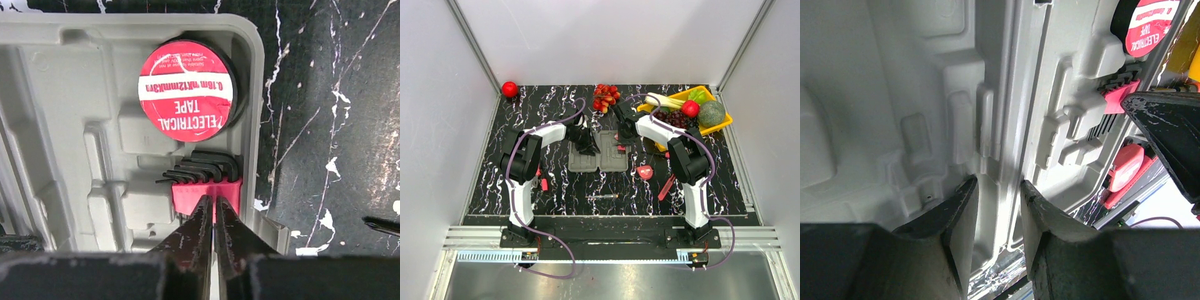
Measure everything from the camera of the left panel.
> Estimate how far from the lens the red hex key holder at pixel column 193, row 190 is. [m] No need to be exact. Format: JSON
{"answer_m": 0.15}
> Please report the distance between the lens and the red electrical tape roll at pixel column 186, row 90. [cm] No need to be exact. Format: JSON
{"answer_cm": 13}
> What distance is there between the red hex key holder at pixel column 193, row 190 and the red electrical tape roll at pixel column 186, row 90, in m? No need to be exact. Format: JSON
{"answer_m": 0.05}
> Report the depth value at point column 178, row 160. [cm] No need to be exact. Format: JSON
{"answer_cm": 16}
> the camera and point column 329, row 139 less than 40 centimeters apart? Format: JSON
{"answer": true}
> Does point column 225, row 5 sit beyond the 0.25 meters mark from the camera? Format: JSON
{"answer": false}
